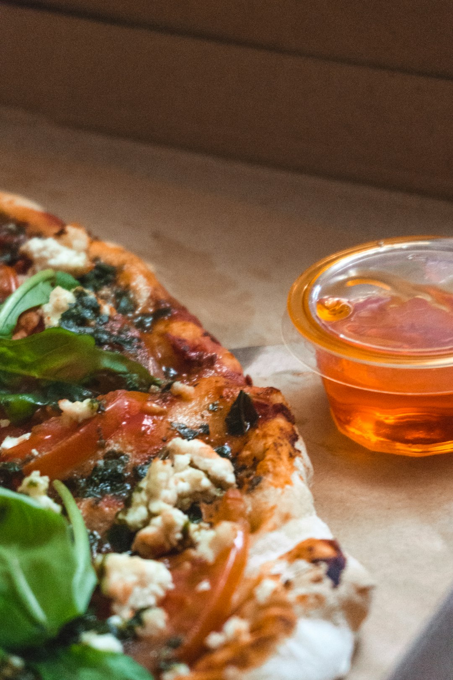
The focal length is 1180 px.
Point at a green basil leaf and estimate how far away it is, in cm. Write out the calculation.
Location: (79, 550)
Edges: (61, 482), (84, 611)
Apparent span = √((84 − 61)² + (611 − 482)²) = 131 px
Real span ≈ 3.2 cm
Depth = focal length × real span ÷ apparent span = 1180 × 3.2 ÷ 131 = 28.8 cm
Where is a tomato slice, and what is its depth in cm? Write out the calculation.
Location: (204, 602)
Edges: (177, 654), (242, 521)
Apparent span = √((242 − 177)² + (654 − 521)²) = 148 px
Real span ≈ 3.6 cm
Depth = focal length × real span ÷ apparent span = 1180 × 3.6 ÷ 148 = 28.7 cm
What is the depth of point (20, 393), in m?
0.360
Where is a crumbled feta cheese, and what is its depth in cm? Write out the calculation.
Location: (178, 497)
Edges: (142, 555), (209, 447)
Apparent span = √((209 − 142)² + (555 − 447)²) = 127 px
Real span ≈ 3.3 cm
Depth = focal length × real span ÷ apparent span = 1180 × 3.3 ÷ 127 = 30.7 cm
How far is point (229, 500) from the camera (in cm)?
31.1
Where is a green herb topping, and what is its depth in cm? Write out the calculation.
Location: (241, 415)
Edges: (236, 435), (246, 392)
Apparent span = √((246 − 236)² + (435 − 392)²) = 44 px
Real span ≈ 1.3 cm
Depth = focal length × real span ÷ apparent span = 1180 × 1.3 ÷ 44 = 34.9 cm
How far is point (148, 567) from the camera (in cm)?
29.0
